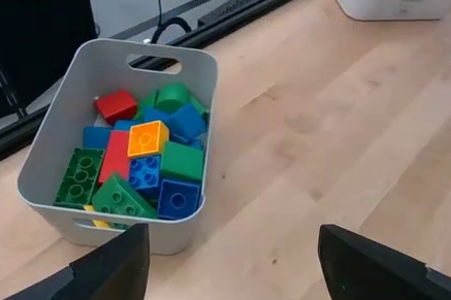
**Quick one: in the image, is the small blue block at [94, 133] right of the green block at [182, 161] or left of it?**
left

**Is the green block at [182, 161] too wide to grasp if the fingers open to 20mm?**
yep

